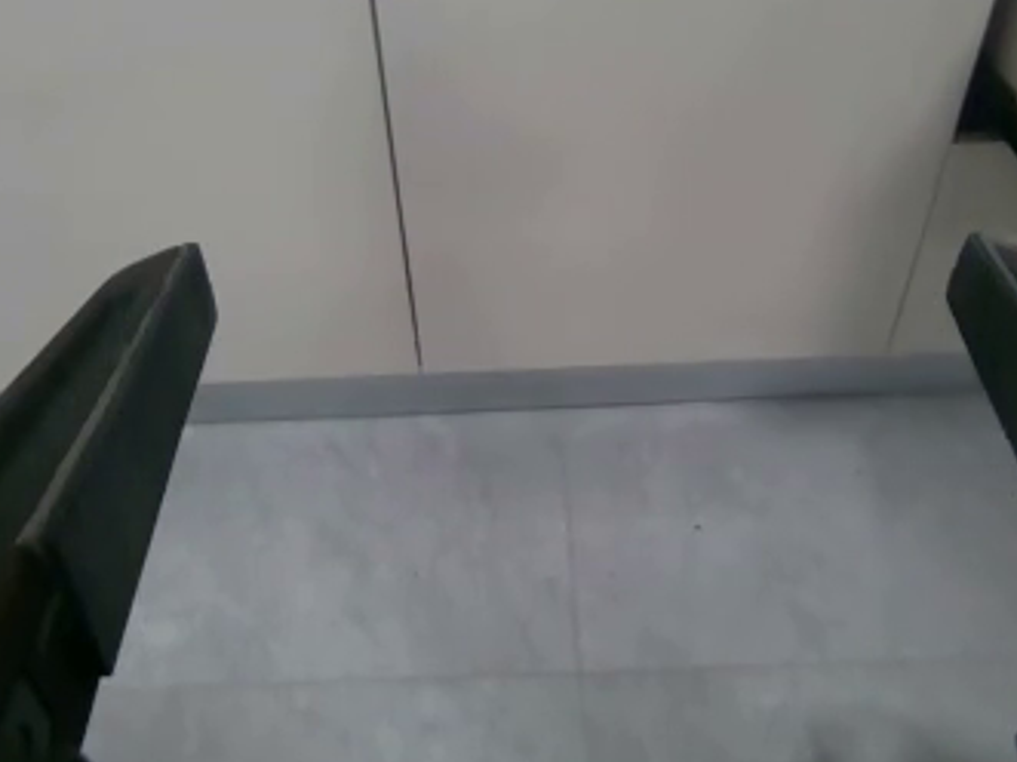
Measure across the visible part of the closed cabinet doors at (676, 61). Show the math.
Physical size ≈ 40.9 cm
Edge pixels: (388, 61), (972, 61)
Size in the image = 972 - 388 = 584 px
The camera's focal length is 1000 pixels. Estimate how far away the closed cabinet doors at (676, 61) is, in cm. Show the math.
Depth = focal length · physical size / size in the image = 1000 · 40.9 / 584 = 70.0 cm
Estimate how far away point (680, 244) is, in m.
0.80
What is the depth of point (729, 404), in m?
1.01
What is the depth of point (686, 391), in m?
1.00
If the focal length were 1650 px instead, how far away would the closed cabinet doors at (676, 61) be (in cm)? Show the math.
Depth = focal length · physical size / size in the image = 1650 · 40.9 / 584 = 115.6 cm
